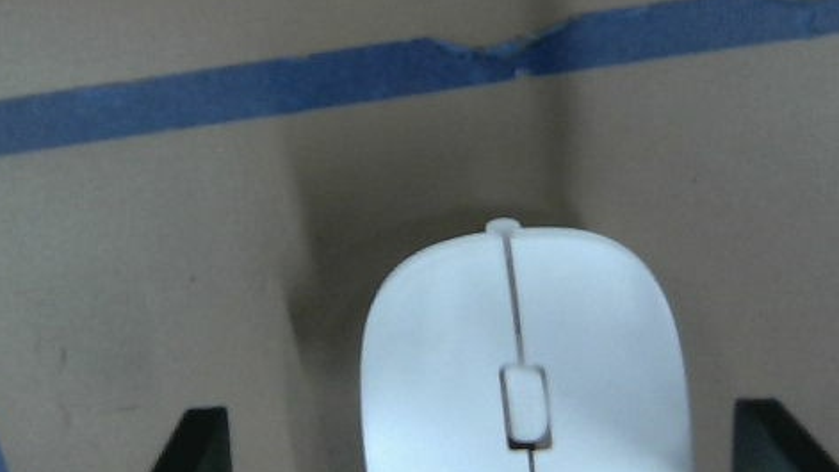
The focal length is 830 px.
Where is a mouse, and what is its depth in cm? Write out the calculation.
Position in the image: (524, 390)
Edges: (360, 384), (684, 384)
Span in the image = 684 - 360 = 324 px
Physical span ≈ 5.5 cm
Depth = focal length × physical span / span in the image = 830 × 5.5 / 324 = 14.1 cm
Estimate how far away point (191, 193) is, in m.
0.149
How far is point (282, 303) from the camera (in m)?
0.157
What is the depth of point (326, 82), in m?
0.143
